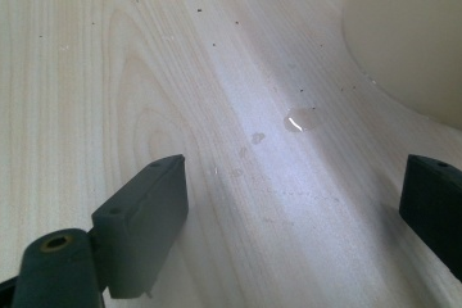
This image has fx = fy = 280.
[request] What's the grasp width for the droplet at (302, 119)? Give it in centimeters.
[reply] The droplet at (302, 119): about 1.6 centimeters.
